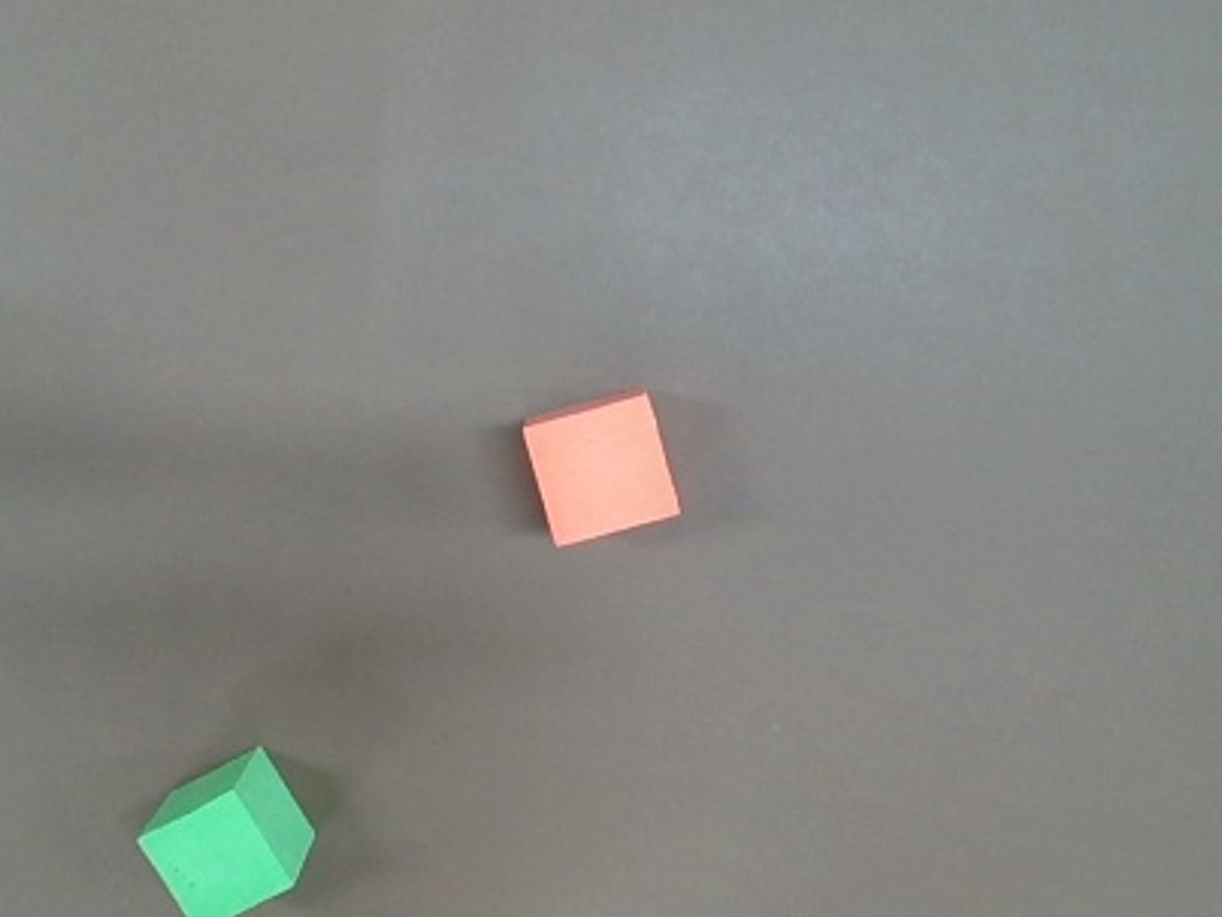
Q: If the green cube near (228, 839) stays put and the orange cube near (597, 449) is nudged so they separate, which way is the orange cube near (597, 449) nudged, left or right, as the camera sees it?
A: right
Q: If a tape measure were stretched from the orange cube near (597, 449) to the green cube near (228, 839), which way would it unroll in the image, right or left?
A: left
